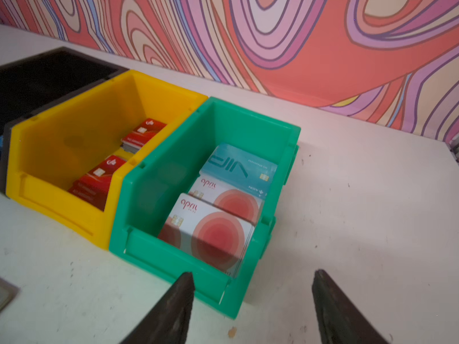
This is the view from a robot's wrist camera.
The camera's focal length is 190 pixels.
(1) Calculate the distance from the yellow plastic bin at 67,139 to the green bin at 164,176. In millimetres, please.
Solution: Approx. 120 mm
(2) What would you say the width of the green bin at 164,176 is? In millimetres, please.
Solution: Approx. 120 mm
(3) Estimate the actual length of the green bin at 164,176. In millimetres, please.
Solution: Approx. 179 mm
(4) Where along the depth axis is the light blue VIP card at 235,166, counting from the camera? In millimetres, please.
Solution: Approx. 247 mm
